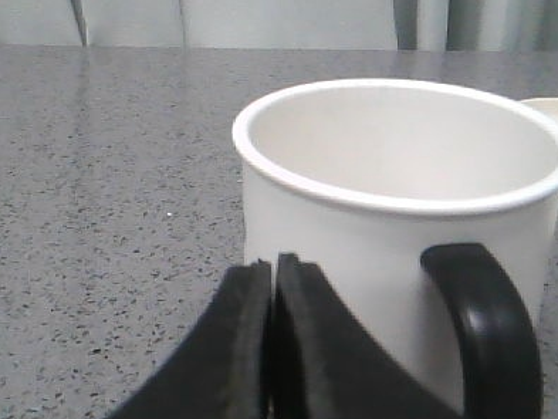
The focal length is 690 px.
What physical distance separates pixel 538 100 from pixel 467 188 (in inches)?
9.55

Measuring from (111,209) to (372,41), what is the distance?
13.94 inches

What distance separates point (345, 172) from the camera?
0.791ft

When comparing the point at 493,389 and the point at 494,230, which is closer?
the point at 493,389

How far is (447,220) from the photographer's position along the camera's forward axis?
15.5 centimetres

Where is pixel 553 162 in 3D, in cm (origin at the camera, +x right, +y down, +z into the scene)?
(7.3, -1.3, 18.6)

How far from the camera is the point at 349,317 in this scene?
100 millimetres

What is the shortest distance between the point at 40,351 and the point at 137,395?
0.586 feet

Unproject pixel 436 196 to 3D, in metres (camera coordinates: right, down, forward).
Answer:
(0.054, -0.004, 0.238)

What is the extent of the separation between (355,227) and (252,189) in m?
0.034

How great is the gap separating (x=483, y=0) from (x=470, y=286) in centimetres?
52.9

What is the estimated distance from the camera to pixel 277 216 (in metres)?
0.172

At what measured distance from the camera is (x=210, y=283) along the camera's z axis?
0.910 ft

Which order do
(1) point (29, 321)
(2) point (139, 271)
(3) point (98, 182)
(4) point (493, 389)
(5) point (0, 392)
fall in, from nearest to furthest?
1. (4) point (493, 389)
2. (5) point (0, 392)
3. (1) point (29, 321)
4. (2) point (139, 271)
5. (3) point (98, 182)

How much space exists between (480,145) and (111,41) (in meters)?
0.455

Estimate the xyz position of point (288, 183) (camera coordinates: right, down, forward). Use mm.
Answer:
(2, -6, 164)

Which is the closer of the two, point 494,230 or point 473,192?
point 494,230

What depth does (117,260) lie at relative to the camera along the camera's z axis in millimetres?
291

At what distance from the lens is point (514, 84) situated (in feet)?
1.688

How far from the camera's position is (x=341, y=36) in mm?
604

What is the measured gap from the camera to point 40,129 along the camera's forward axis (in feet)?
1.388

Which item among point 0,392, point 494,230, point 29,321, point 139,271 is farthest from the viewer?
point 139,271

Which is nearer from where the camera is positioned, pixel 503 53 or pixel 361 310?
pixel 361 310
